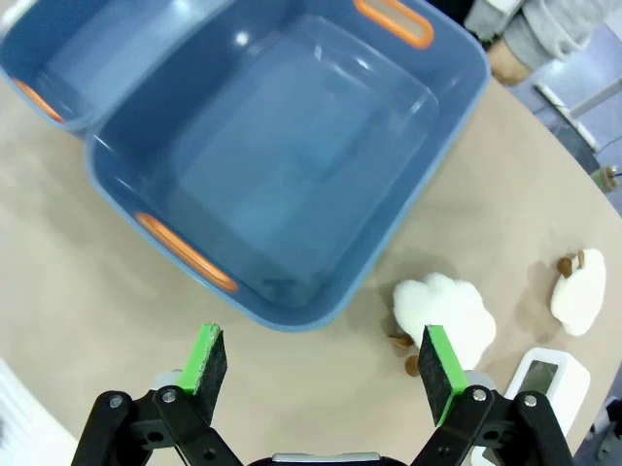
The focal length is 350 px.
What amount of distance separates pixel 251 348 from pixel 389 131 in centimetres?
22.8

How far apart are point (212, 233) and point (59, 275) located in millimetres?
161

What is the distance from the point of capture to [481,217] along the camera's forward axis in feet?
1.05

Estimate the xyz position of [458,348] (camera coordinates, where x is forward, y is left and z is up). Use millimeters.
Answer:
(256, -116, -87)

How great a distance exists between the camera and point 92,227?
28.1 centimetres

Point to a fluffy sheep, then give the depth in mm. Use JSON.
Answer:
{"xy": [442, 309], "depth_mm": 258}

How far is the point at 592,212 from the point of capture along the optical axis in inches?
13.31

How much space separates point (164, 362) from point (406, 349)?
0.696ft

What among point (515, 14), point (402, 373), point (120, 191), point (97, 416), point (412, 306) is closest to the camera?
point (97, 416)

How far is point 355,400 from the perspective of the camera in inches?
11.19

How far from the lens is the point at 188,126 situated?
0.29 metres

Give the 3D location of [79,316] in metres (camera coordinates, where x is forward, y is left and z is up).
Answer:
(0.270, 0.215, -0.071)

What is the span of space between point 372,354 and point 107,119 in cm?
27.8

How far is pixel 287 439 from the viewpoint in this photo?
274mm

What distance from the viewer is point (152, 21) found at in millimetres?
309

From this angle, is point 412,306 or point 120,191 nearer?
point 120,191

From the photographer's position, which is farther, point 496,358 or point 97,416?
point 496,358

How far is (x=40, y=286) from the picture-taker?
269 mm
